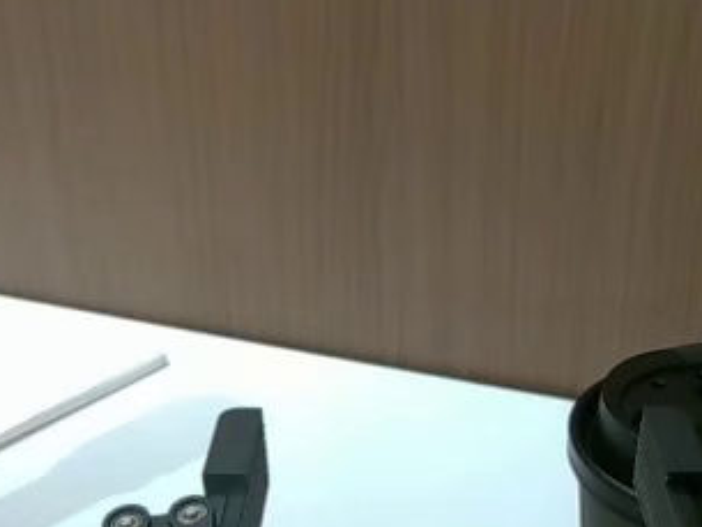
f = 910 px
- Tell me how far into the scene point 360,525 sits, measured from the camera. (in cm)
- Depth: 39.3 cm.
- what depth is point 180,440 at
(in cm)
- Roughly 45.0 cm.
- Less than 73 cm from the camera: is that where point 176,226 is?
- Yes
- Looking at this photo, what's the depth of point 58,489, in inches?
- I'd estimate 16.5 in.
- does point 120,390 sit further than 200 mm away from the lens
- Yes
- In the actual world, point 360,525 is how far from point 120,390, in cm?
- That's roughly 16.8 cm.
